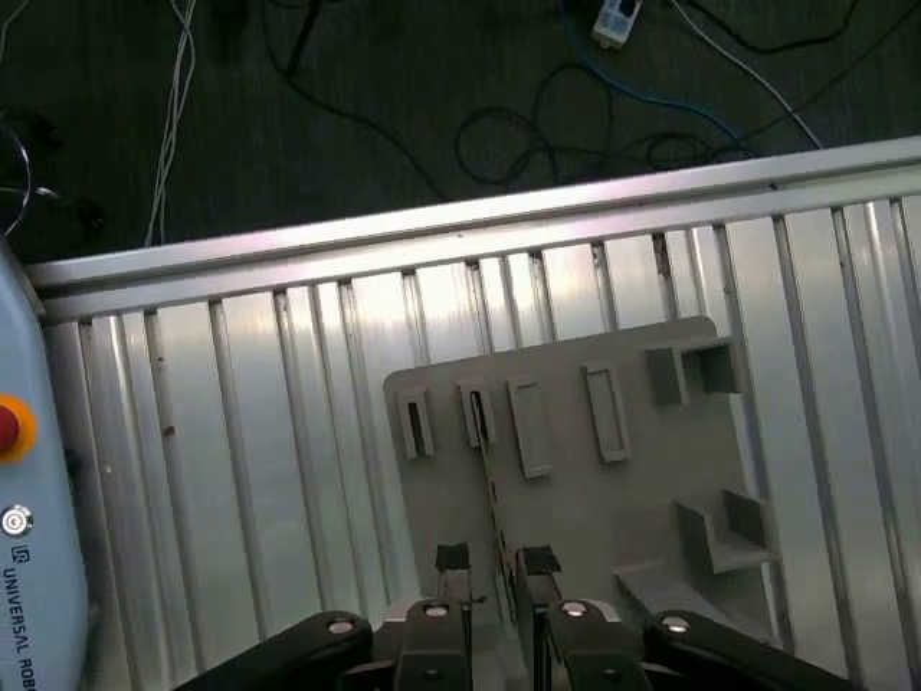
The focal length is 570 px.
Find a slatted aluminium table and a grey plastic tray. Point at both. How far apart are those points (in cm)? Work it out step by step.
Slatted aluminium table: at (258, 431), depth ≈ 34.7 cm
Grey plastic tray: at (632, 506), depth ≈ 34.5 cm
Gap across the image ≈ 23.2 cm
Depth gap = 34.7 − 34.5 = 0.2 cm
Distance = √(gap across the image² + depth gap²) = √(23.2² + 0.2²) = 23.2 cm
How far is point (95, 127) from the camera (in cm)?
118.2
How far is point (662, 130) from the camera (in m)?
1.21
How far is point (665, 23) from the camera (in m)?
1.22
